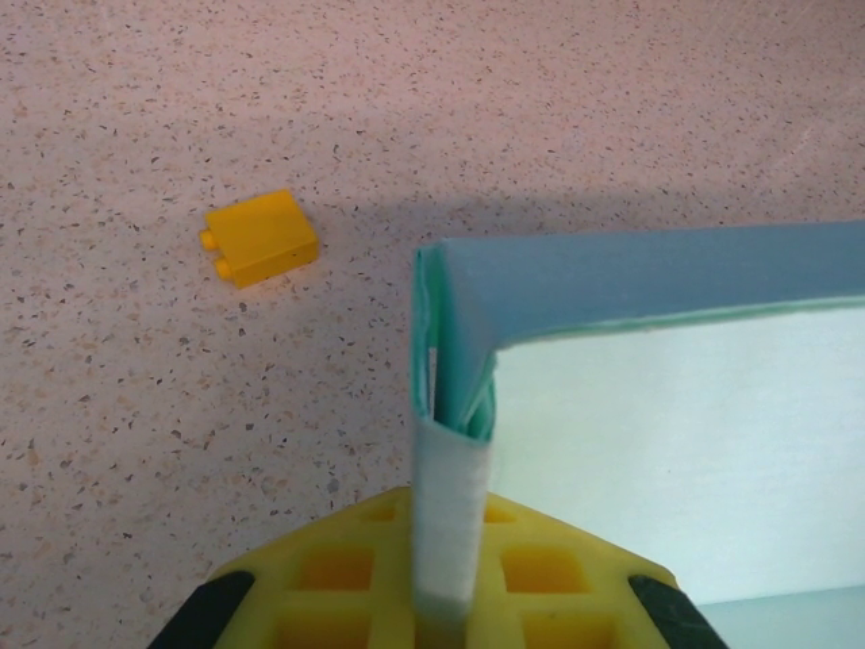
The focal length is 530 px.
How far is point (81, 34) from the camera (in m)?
0.28
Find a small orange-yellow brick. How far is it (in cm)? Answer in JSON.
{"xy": [261, 237], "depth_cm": 22.1}
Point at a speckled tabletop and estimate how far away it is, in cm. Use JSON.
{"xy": [162, 434], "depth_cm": 19.2}
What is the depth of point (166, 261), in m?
0.23
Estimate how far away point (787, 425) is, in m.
0.10
